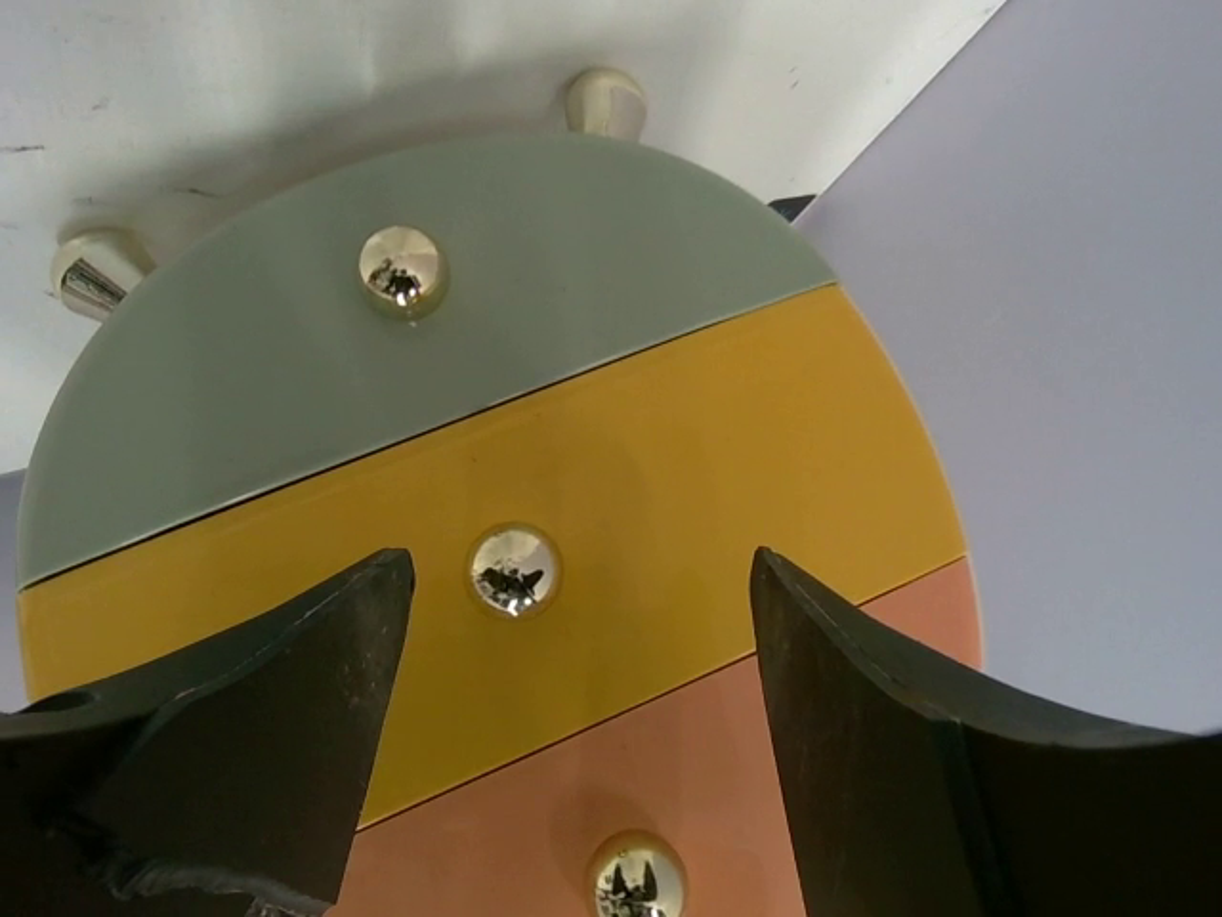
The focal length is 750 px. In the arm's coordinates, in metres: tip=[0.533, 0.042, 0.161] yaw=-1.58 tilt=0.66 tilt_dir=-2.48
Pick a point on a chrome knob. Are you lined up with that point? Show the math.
Chrome knob: pixel (638, 870)
Spot straight below the gripper: (328, 7)
Offset right in the picture ≈ -0.017 m (as if seen from straight overhead; perspective puts the point's pixel right of the landing spot)
Offset up in the picture ≈ -0.018 m
Picture right, in the arm's axes = (cos(yaw), sin(yaw)) = (cos(-1.58), sin(-1.58)) = (-0.009, -1.000)
Picture up, in the arm's axes = (-sin(yaw), cos(yaw)) = (1.000, -0.009)
Move = offset right × picture right + offset up × picture up = -0.017 × (-0.009, -1.000) + (-0.018) × (1.000, -0.009) = (-0.018, 0.017) m
New position = tip + move = (0.533, 0.042) + (-0.018, 0.017) = (0.515, 0.059) m
Distance to move = √((-0.018)² + 0.017²) = 0.025 m
Lined up (within 0.02 m)? 0.025 ≥ 0.02, so no
